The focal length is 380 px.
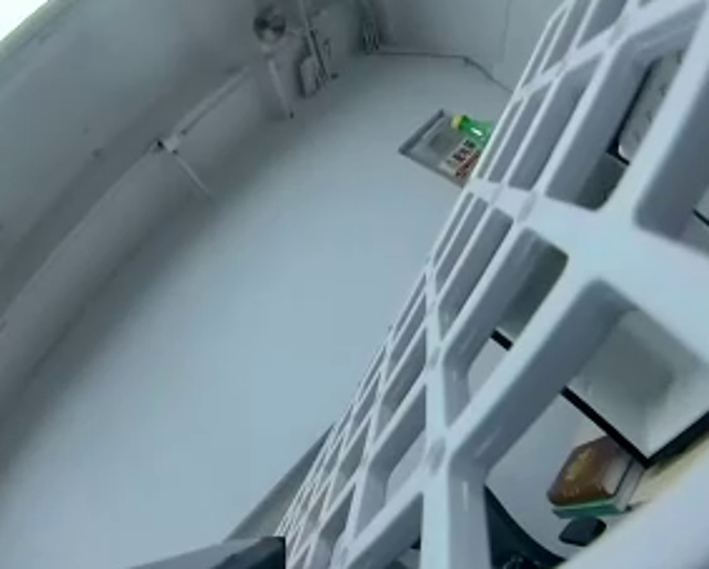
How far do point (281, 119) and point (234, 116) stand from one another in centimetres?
30.4

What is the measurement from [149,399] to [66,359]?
28.42 inches

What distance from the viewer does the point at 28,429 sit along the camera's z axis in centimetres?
173.9

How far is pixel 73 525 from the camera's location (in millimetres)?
1470

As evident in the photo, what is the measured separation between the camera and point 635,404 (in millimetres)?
647

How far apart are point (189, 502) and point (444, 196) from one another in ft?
6.309

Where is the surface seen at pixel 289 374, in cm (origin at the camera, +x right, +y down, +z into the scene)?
(-29.3, 40.2, 164.2)

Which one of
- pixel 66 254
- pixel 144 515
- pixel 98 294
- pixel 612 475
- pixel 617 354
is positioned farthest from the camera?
pixel 98 294

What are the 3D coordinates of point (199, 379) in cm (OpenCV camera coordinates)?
(-75.5, 44.8, 169.8)

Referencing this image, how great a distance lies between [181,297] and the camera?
1.896 m

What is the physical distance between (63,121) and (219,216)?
0.940m

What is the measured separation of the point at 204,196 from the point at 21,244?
105.0cm

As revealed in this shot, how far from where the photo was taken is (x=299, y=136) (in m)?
2.190

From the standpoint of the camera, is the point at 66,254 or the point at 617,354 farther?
the point at 66,254

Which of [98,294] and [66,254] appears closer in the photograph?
[66,254]

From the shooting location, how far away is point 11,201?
1.480 metres

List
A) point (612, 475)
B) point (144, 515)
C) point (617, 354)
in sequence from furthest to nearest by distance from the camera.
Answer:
point (144, 515)
point (617, 354)
point (612, 475)

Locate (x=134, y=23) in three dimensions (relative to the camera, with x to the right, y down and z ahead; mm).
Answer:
(-1014, -1292, 1517)

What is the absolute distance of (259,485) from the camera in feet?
4.795

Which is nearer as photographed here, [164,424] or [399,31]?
[164,424]

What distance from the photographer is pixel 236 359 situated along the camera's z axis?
170.9 centimetres

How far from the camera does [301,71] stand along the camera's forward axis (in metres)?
2.169

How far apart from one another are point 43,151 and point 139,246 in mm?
762
